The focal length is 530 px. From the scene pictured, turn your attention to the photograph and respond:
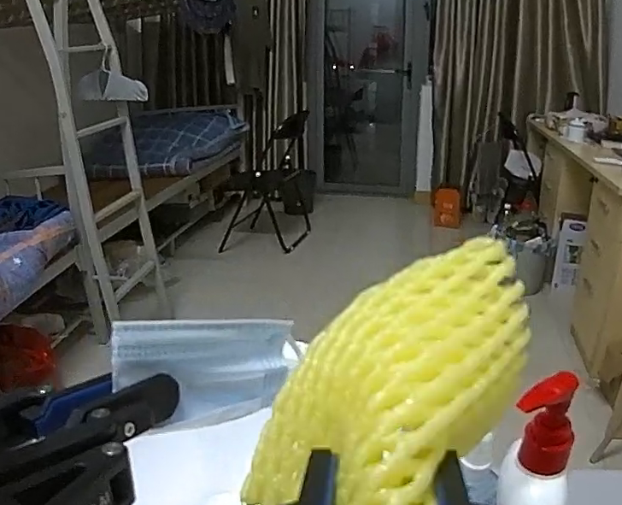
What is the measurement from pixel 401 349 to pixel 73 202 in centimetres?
199.0

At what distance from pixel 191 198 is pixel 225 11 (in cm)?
116.3

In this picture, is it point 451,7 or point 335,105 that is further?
point 335,105

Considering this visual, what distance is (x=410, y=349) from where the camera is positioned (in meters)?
0.118

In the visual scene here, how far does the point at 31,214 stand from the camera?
5.580 ft

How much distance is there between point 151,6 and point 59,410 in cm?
323.9

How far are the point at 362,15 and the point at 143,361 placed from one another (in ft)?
12.516

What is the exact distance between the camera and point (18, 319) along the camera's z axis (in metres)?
1.922

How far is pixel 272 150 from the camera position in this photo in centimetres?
312.6

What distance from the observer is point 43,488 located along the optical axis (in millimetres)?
119

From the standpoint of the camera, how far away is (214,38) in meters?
3.600

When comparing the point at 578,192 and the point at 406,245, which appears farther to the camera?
the point at 406,245

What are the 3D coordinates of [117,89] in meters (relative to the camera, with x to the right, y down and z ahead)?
(-0.739, -0.630, 1.830)

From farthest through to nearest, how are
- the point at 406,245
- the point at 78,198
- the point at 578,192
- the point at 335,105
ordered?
the point at 335,105, the point at 406,245, the point at 578,192, the point at 78,198

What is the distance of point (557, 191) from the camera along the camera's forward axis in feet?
7.845

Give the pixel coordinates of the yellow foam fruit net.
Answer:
(406, 380)

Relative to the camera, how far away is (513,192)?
289.3 cm

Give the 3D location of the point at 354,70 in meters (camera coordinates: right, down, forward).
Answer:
(0.284, -1.348, 3.702)
